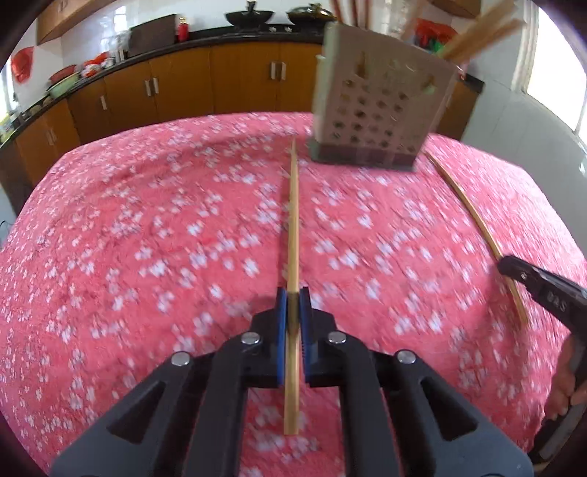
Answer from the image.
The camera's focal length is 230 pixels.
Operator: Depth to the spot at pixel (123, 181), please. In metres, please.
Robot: 0.184 metres
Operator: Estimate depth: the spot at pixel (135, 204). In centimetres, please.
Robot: 16.5 centimetres
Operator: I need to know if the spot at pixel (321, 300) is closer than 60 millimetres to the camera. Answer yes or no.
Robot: no
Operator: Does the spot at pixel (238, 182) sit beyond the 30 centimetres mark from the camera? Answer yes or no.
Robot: no
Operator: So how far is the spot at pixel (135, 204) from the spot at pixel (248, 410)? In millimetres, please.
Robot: 183 millimetres
